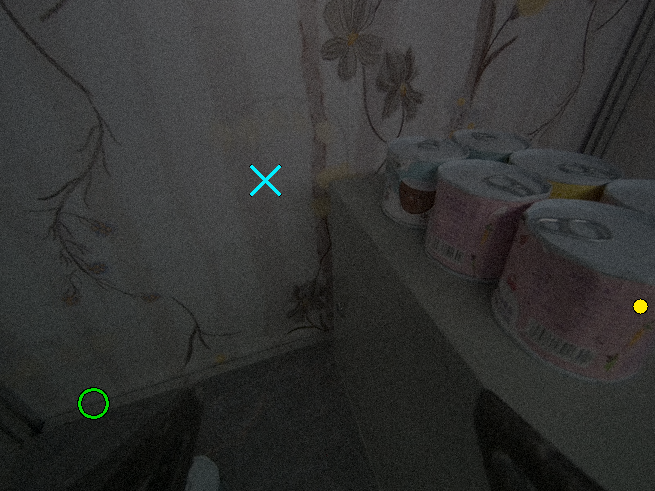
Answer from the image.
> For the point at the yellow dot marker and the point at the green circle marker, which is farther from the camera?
the point at the green circle marker
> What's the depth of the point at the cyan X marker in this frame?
44.0 centimetres
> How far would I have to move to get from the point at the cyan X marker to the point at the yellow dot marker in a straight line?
41.9 centimetres
